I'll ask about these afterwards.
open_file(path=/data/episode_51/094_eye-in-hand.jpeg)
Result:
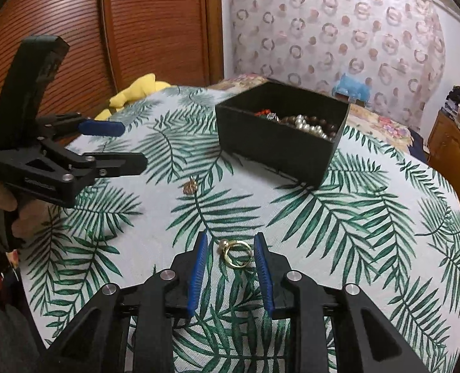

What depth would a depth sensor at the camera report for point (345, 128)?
10.7 in
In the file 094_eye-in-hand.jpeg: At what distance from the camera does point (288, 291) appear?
2.8 in
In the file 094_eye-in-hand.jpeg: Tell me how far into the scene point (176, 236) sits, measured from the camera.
6.0 in
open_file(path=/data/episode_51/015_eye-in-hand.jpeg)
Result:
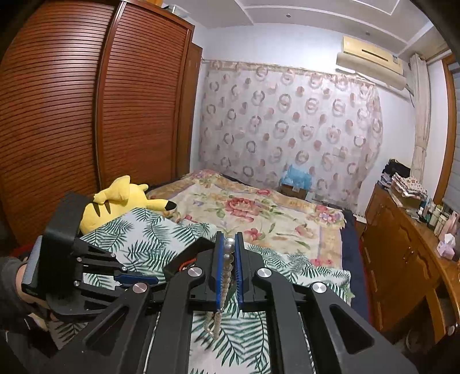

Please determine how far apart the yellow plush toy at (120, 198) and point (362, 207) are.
93.6 in
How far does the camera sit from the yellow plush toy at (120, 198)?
28.4 in
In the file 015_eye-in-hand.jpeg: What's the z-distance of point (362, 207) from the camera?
68.0 in
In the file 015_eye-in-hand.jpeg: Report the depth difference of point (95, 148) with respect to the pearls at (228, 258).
27.0 in
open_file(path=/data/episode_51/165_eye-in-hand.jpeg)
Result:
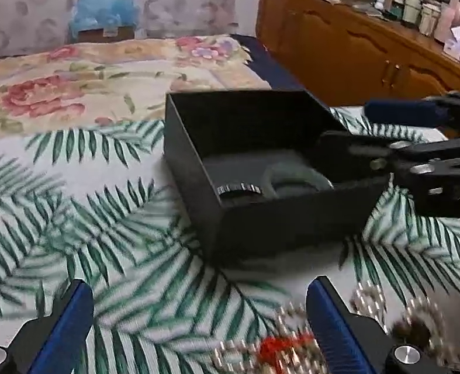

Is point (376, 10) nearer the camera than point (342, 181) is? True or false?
false
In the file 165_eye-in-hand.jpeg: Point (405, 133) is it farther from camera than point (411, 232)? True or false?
true
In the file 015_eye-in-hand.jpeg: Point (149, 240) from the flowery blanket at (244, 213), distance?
31.8 in
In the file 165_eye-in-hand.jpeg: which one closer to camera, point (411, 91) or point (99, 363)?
point (99, 363)
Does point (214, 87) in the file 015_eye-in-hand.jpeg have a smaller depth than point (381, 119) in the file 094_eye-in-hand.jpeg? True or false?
false
